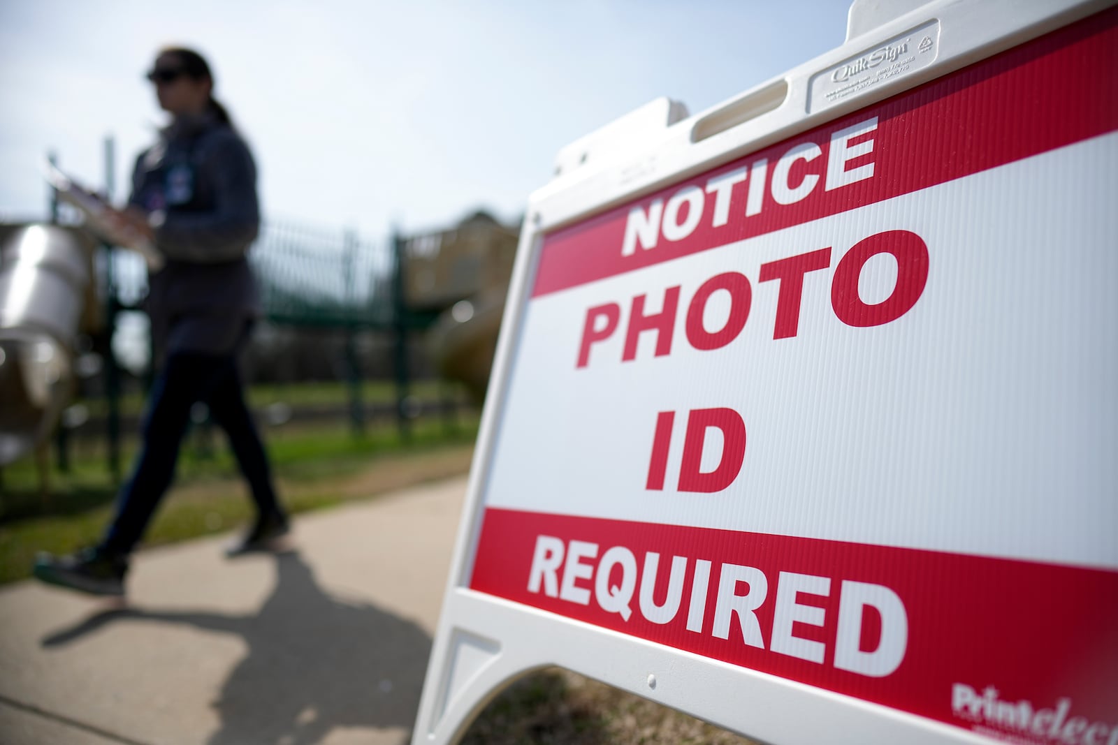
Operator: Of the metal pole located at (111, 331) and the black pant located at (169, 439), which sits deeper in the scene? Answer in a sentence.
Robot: Comparing how far the metal pole located at (111, 331) and the black pant located at (169, 439) are from the camera, the farther is the metal pole.
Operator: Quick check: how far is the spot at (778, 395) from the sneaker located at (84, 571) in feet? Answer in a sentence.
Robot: A straight line from the spot at (778, 395) to the sneaker located at (84, 571) would be 6.5 feet long.
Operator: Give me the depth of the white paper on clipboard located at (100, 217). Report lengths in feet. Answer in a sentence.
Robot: By my estimate, the white paper on clipboard located at (100, 217) is 7.7 feet from the camera.
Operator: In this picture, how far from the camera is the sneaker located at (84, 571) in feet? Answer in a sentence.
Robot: In camera coordinates, the sneaker located at (84, 571) has a depth of 7.7 feet.
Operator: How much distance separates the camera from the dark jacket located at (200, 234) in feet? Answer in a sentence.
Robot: The distance between the lens and the dark jacket located at (200, 234) is 8.2 feet.
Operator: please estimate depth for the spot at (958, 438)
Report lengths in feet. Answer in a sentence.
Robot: In this image, the depth of the spot at (958, 438) is roughly 3.9 feet.
